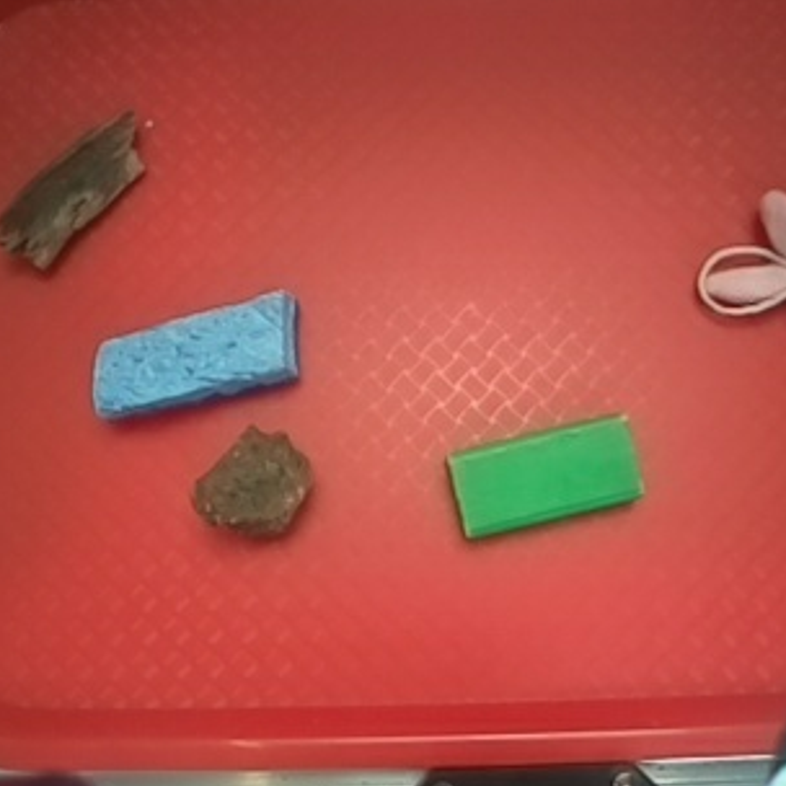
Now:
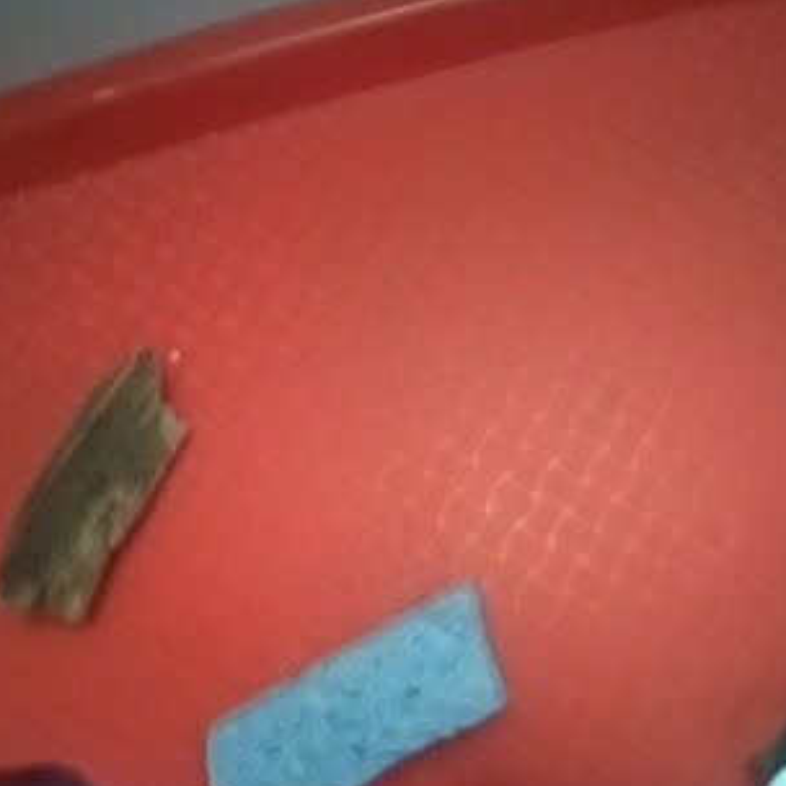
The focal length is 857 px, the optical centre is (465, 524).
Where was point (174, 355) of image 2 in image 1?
[148, 123]
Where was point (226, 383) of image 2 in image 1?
[175, 148]
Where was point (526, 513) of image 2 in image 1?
[343, 269]
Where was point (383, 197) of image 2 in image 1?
[309, 54]
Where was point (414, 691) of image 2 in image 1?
[233, 345]
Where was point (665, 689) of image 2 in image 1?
[403, 402]
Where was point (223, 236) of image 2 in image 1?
[199, 55]
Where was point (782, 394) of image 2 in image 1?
[531, 237]
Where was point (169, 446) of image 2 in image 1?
[129, 175]
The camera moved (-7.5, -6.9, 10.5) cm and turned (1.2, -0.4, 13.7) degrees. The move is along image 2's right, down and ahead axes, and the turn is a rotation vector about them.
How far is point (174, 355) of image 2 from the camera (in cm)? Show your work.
Match in image 1: (148, 123)
Lens distortion: too large to triangulate
Depth: about 21.0 cm
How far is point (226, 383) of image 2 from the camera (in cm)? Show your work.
Match in image 1: (175, 148)
Lens distortion: too large to triangulate
Depth: about 20.9 cm
